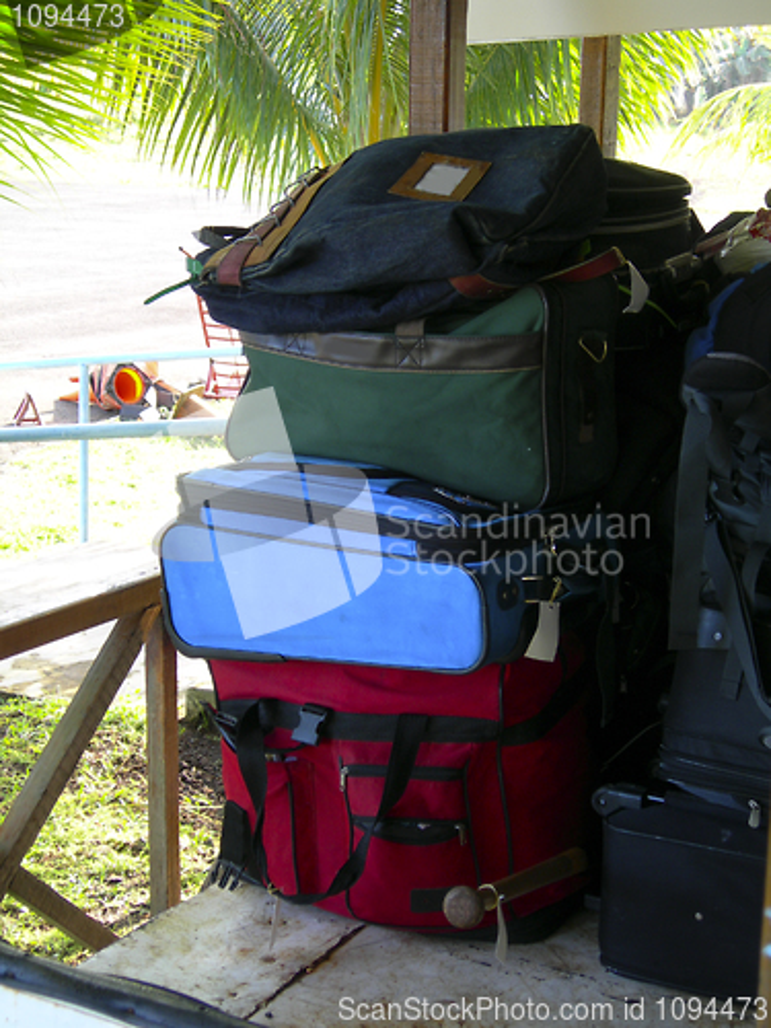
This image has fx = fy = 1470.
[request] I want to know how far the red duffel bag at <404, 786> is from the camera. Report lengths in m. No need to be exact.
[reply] The camera is 1.94 meters from the red duffel bag at <404, 786>.
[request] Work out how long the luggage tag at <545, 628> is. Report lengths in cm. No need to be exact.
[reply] It's about 11 centimeters long.
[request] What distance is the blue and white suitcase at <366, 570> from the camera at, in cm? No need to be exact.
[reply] Its depth is about 194 centimeters.
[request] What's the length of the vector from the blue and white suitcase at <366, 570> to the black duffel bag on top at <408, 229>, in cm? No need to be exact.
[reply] approx 45 centimeters
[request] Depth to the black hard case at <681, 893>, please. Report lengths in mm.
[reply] Its depth is about 1866 millimeters.
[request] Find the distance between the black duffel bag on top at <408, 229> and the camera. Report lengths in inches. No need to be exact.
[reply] Close to 75 inches.
